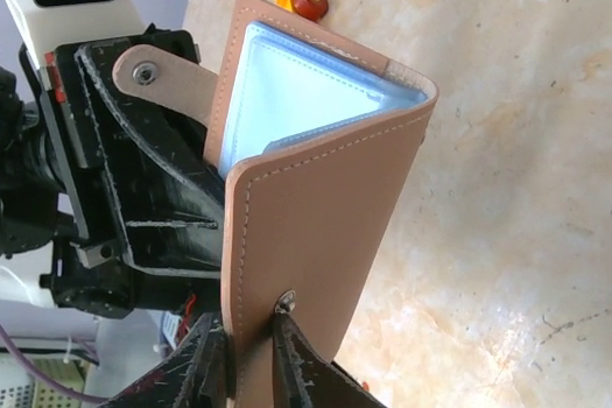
In camera coordinates, the tan leather at pixel [180, 90] has a depth of 210 mm.
The lateral move that lines the hand up with the tan leather at pixel [180, 90] is 30 mm left.
